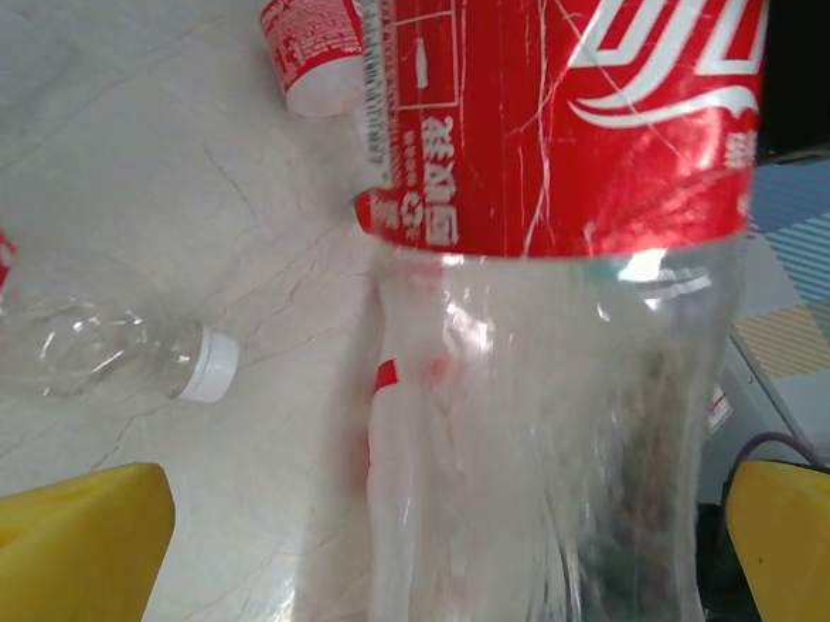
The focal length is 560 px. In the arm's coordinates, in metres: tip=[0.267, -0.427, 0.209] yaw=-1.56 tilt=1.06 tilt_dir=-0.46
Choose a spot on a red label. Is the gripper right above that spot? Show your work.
Red label: pixel (313, 20)
Where the gripper would land: (158, 523)
Error right in the image ≈ 0.013 m
Error up in the image ≈ 0.238 m
Image right, in the arm's axes = (cos(yaw), sin(yaw)) = (cos(-1.56), sin(-1.56)) = (0.011, -1.000)
Image up, in the arm's axes = (-sin(yaw), cos(yaw)) = (1.000, 0.011)
Move = error right * image right + error up * image up = 0.013 * (0.011, -1.000) + 0.238 * (1.000, 0.011) = (0.238, -0.010) m
Goal = tip + move = (0.267, -0.427) + (0.238, -0.010) = (0.505, -0.437) m
Distance to move = sqrt(0.238^2 + (-0.010)^2) = 0.238 m
Lined up (within 0.02 m)? 0.238 >= 0.02, so no
